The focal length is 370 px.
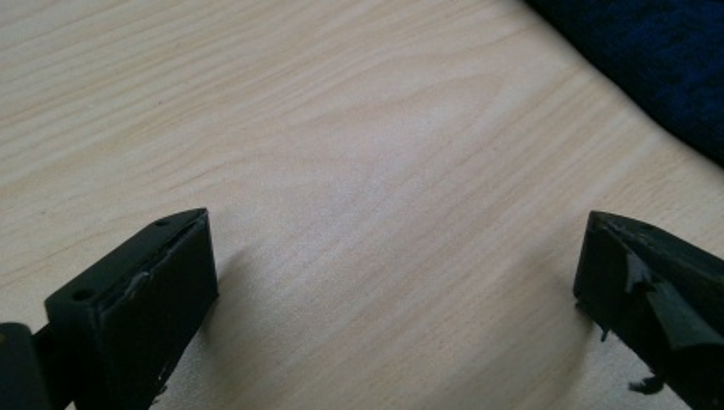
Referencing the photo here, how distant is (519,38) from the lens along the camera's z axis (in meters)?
0.138

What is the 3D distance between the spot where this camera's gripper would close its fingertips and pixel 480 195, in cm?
2.8

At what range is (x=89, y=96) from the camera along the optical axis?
12.9 cm

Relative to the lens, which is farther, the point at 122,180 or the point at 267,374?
the point at 122,180

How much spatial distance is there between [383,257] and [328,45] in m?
0.083

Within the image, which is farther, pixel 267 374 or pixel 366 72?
pixel 366 72

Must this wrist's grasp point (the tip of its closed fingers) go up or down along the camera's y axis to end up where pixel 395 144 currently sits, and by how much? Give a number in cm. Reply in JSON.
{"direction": "up", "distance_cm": 2.7}

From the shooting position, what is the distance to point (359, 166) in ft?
0.374

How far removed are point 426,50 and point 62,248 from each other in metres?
0.132

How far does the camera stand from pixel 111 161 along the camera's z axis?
11.8 centimetres

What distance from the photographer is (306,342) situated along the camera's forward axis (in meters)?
0.092

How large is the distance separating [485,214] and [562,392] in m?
0.048

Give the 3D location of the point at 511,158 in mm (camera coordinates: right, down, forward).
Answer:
(46, -15, 115)

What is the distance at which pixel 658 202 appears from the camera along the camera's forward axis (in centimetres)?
10.8

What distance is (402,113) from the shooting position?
12.3 centimetres

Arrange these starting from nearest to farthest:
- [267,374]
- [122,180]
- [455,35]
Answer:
[267,374], [122,180], [455,35]

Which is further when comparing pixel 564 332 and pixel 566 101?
pixel 566 101

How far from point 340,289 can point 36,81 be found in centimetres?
13.4

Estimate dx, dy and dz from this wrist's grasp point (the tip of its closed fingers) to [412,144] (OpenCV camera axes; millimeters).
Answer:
(6, -27, 4)

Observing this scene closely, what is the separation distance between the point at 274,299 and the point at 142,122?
0.254 feet

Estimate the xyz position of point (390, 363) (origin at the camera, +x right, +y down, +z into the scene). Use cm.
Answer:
(0.7, 3.9, 9.0)

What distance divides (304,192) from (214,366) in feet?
0.171

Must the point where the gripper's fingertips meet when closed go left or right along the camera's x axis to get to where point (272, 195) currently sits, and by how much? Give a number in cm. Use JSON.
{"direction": "left", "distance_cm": 3.7}

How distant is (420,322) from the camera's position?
9.4 cm

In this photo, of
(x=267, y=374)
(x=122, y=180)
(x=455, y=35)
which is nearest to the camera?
(x=267, y=374)

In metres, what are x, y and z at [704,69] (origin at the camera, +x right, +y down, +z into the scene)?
(0.114, -0.045, 0.123)

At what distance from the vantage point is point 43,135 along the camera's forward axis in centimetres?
12.1
